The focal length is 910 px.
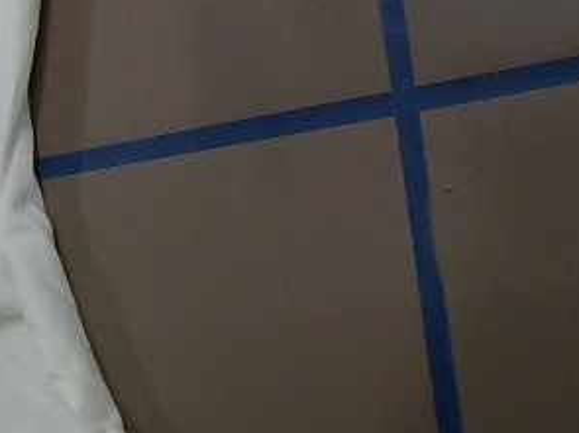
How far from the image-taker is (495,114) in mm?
346

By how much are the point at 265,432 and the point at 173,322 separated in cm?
6.0

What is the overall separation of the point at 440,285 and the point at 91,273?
0.15 metres

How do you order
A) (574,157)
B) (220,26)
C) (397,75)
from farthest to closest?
(220,26), (397,75), (574,157)

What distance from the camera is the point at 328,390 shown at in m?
0.37

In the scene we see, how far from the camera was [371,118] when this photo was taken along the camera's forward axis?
0.36m

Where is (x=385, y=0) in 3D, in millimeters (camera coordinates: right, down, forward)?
(39, -87, 360)

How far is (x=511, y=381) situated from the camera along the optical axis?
345mm

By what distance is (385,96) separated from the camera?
0.36 m

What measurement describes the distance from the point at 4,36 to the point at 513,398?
0.27 meters

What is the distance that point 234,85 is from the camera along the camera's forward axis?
38.3 centimetres

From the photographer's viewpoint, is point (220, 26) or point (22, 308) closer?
point (220, 26)

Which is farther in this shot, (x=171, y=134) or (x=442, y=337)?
(x=171, y=134)

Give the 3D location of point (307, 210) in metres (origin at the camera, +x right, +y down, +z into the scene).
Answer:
(0.007, -0.002, 0.372)

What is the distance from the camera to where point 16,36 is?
409 mm

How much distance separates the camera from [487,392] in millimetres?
348

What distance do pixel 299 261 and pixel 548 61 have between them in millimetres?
128

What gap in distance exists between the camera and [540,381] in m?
0.34

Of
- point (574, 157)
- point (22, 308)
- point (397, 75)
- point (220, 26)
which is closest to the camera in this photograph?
point (574, 157)

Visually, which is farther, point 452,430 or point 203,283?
point 203,283

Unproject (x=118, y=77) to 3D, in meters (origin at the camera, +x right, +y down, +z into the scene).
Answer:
(-0.074, -0.061, 0.402)

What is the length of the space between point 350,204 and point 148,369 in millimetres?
112

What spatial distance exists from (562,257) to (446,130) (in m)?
0.07
